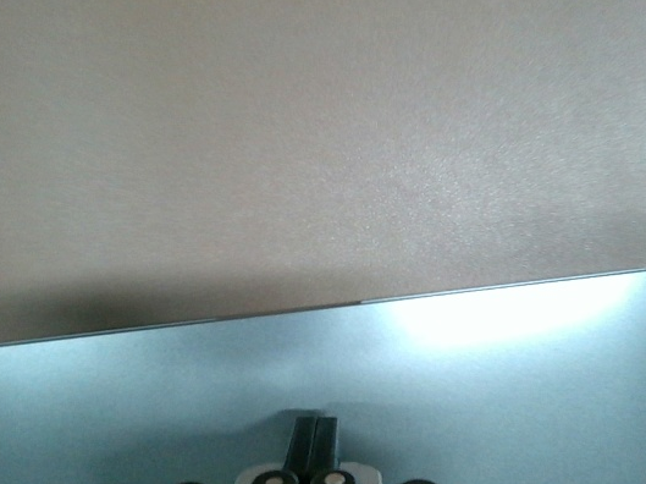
- the surface at <228, 466> camera distance (cm): 17
- depth to the surface at <51, 165> (cm): 18
- the surface at <187, 477> depth from viewpoint (cm): 17
- range to the surface at <72, 181> (cm): 18
